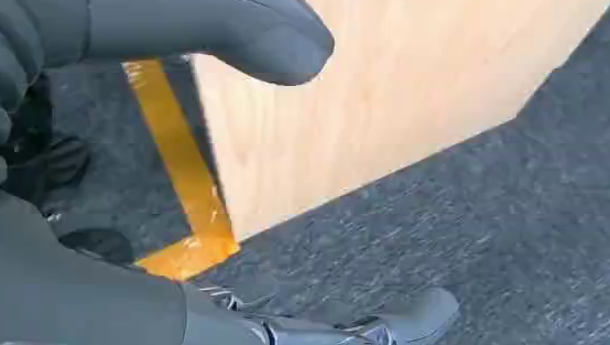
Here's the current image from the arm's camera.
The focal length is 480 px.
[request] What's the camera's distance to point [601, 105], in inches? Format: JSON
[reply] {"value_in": 34.6}
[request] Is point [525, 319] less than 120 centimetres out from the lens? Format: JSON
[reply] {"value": true}
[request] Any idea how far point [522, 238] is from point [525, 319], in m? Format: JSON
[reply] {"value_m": 0.129}
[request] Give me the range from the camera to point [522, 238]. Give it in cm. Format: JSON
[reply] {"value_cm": 75.2}
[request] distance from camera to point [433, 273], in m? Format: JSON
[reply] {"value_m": 0.724}
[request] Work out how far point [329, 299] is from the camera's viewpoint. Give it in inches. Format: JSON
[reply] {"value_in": 27.7}
